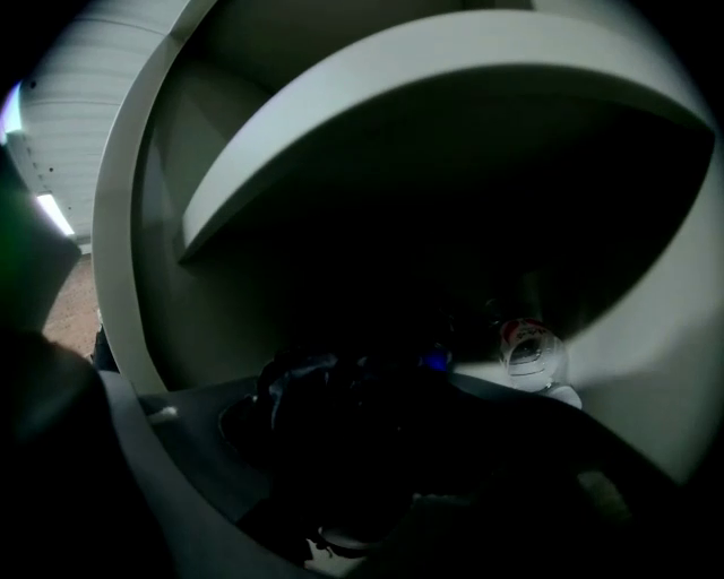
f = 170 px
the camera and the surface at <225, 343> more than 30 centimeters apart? no
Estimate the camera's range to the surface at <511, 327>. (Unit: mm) 151 millimeters
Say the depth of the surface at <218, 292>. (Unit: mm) 114 millimeters
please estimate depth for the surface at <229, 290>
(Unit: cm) 12.3 centimeters
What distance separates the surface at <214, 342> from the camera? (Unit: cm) 10.3 centimeters
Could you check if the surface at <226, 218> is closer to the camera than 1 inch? no
